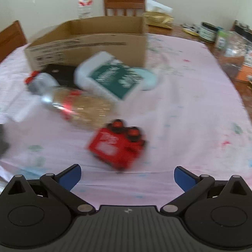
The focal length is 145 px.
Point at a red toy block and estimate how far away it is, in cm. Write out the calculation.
Location: (117, 147)
Edge pixels: (98, 130), (139, 156)
Size in the image = sqrt((139 - 98)**2 + (156 - 130)**2) = 49 px
True size ~ 5.2 cm
Distance from the camera = focal length * true size / size in the image = 145 * 5.2 / 49 = 15.4 cm
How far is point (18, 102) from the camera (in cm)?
22.1
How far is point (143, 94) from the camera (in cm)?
22.8
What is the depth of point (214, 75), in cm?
27.9
